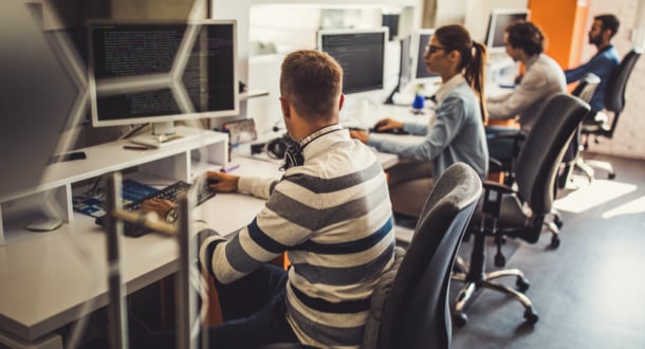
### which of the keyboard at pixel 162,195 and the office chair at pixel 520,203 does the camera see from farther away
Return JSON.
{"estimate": "office chair"}

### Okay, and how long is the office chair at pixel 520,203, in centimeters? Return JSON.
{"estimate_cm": 118.3}

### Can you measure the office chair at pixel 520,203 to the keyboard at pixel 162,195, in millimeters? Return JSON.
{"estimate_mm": 2339}

